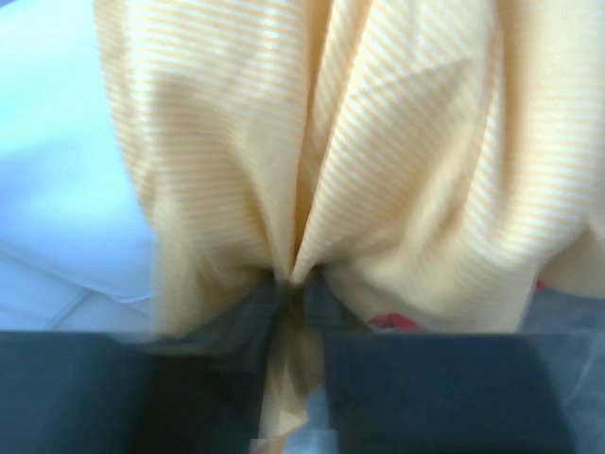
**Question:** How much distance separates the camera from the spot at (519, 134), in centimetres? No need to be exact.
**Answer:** approximately 8 centimetres

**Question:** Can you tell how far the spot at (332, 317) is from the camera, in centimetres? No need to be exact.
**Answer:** approximately 9 centimetres

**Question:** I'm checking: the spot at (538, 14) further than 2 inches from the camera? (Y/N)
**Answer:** Y

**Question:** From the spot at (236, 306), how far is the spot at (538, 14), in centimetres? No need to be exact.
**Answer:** approximately 10 centimetres

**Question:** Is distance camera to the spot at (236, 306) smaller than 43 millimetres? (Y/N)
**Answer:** N

